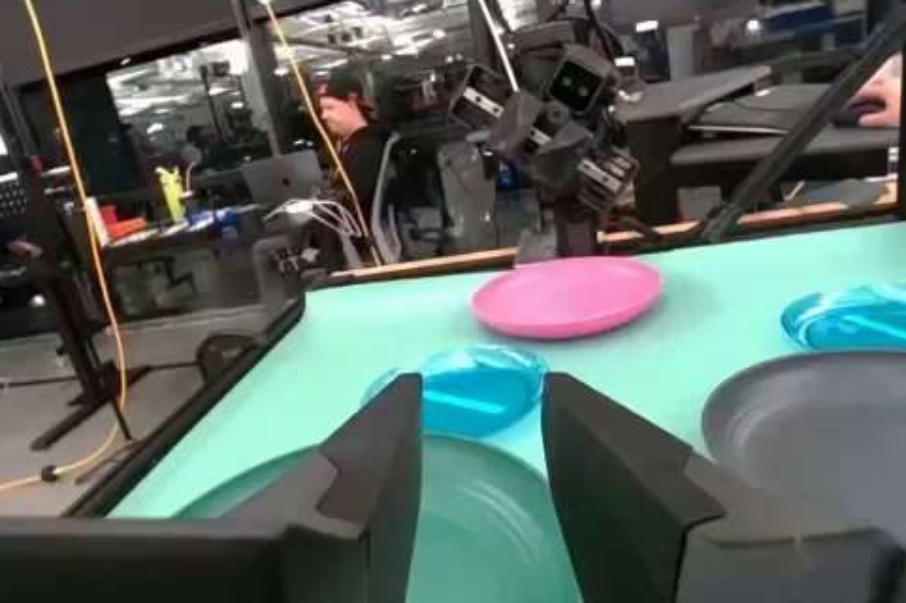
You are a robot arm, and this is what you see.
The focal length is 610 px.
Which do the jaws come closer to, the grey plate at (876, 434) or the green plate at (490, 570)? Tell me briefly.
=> Should be the green plate.
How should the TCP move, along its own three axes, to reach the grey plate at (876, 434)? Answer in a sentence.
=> The gripper should go 10.1 inches right, 5.8 inches down and 8.3 inches forward.
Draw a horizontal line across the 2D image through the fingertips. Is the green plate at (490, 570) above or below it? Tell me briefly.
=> In the 2D image, the green plate at (490, 570) is below the fingertips.
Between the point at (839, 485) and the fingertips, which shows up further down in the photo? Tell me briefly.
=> The point at (839, 485) is further down in the photo.
